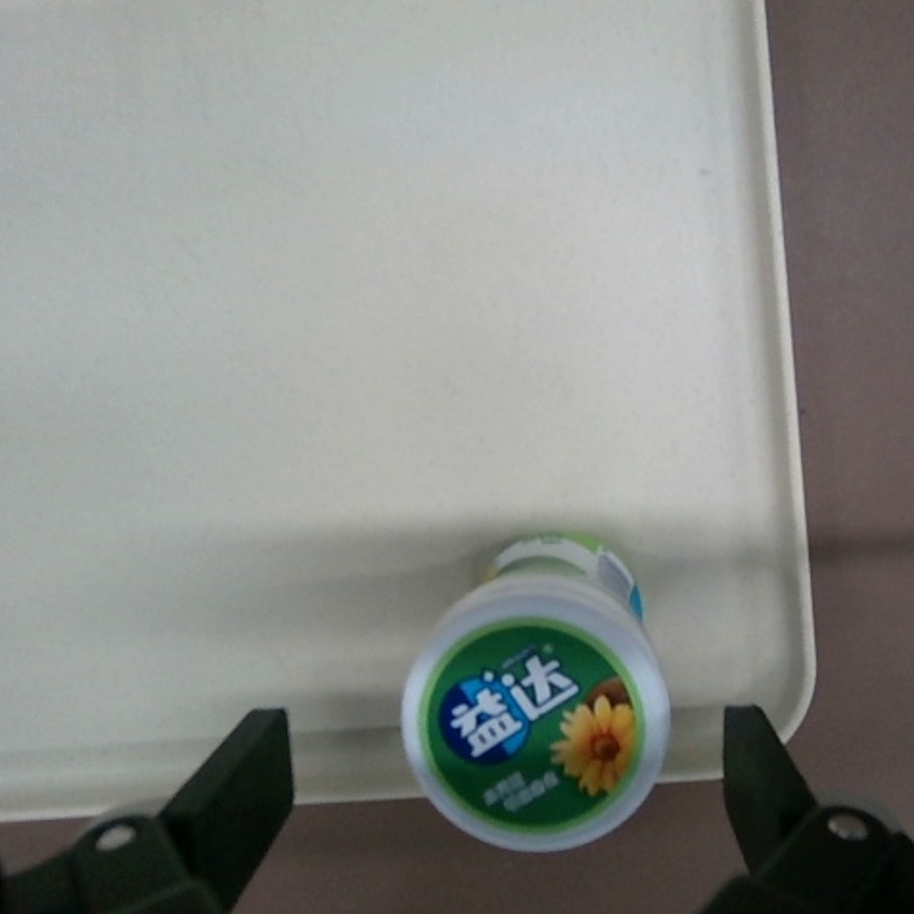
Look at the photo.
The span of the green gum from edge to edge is 2 inches.
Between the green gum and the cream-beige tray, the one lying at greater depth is the cream-beige tray.
